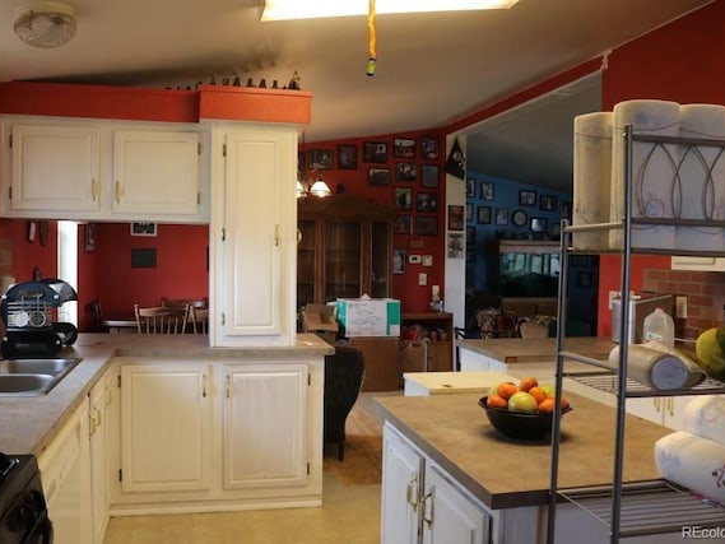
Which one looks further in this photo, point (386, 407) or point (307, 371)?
point (307, 371)

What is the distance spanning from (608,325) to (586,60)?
1.80 m

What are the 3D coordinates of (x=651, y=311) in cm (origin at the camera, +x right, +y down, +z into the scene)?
(154, 21, 352)

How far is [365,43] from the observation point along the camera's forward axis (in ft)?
11.6

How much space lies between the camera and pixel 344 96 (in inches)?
195

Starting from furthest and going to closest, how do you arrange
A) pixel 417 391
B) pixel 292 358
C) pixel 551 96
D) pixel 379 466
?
pixel 551 96 → pixel 379 466 → pixel 292 358 → pixel 417 391

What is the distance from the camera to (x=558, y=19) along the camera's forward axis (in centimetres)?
355

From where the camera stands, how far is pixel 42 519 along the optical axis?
1.59 meters

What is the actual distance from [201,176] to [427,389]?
5.70ft

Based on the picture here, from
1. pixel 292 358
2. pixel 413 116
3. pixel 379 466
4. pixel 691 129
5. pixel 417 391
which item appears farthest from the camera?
pixel 413 116

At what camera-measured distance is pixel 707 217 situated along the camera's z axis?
3.93 ft

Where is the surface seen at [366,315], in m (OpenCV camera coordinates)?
(0.04, 0.44, 6.62)

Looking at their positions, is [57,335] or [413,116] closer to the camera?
[57,335]

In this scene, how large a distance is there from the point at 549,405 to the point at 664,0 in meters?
2.51

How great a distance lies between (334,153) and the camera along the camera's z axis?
24.0 feet

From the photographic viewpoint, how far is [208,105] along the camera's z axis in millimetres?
3394

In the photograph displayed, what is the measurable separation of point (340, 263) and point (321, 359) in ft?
12.1

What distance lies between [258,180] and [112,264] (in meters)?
4.30

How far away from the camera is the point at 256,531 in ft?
10.8

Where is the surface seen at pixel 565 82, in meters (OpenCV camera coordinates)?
(1.48, -1.39, 4.81)

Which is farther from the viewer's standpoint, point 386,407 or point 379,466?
point 379,466

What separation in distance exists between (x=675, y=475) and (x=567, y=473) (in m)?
0.36

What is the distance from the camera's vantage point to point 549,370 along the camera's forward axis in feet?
12.0
